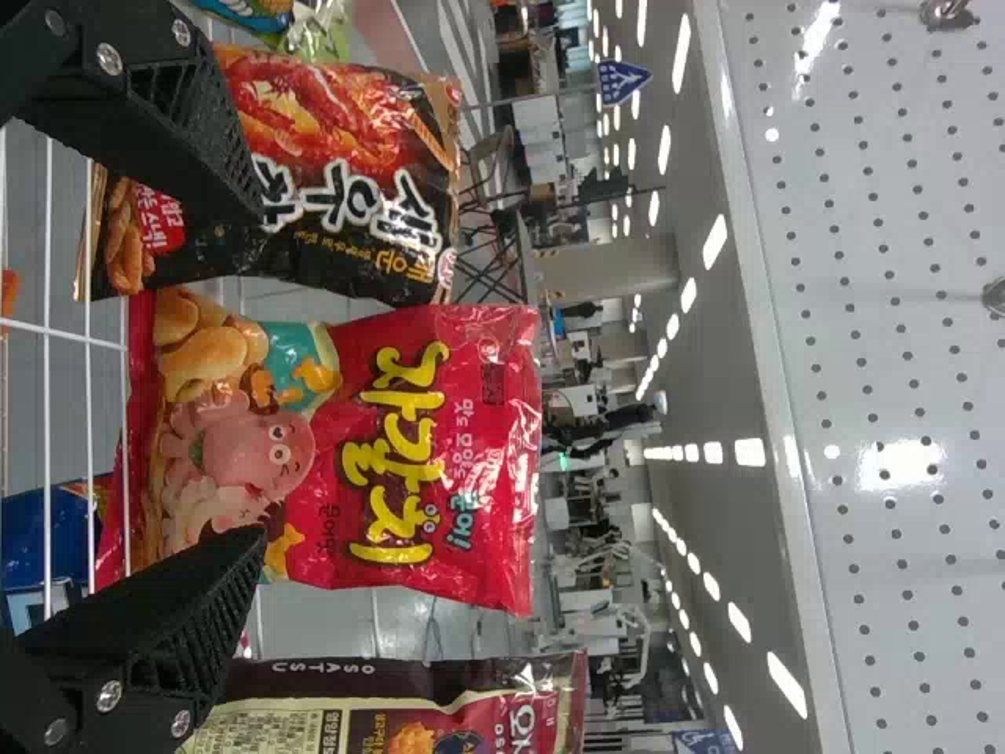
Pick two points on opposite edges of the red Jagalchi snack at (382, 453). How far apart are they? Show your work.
Physical span: about 22.1 cm
Opposite edges: (130, 440), (536, 461)
Span in the image = sqrt((536 - 130)^2 + (461 - 440)^2) = 407 px
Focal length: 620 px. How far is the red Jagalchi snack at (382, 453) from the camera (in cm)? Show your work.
Depth = focal length * physical span / span in the image = 620 * 22.1 / 407 = 33.7 cm
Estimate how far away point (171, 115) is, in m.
0.109
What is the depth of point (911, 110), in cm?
35.5
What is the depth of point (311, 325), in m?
0.363
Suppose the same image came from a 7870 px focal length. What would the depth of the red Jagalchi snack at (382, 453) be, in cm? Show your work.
Depth = focal length * physical span / span in the image = 7870 * 22.1 / 407 = 427.3 cm
